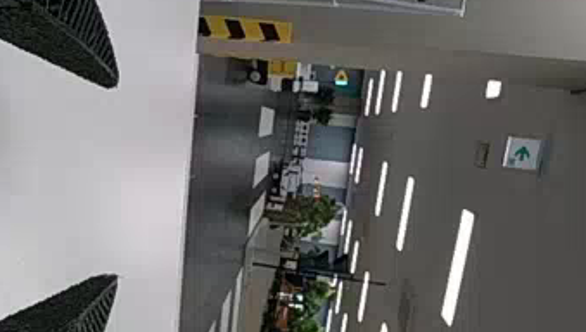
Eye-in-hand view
From where this photo was taken, how far away is the point at (x=500, y=277)? Roughly is fine.
Answer:
323 cm
how far away is the point at (x=324, y=310) from the point at (x=505, y=199)
Roughly is fine.
Answer:
925 cm
Next: the point at (x=324, y=310) or the point at (x=80, y=241), which is closer to the camera?
Answer:
the point at (x=80, y=241)
does the point at (x=472, y=268) sit further than 200 cm away from the lens
Answer:
yes
I want to know how far the point at (x=363, y=4) is from the camera. Roughly is fine.
Answer:
193 cm
Distance between the point at (x=80, y=241) and the point at (x=391, y=185) please
Roughly is fine.
Answer:
804 cm
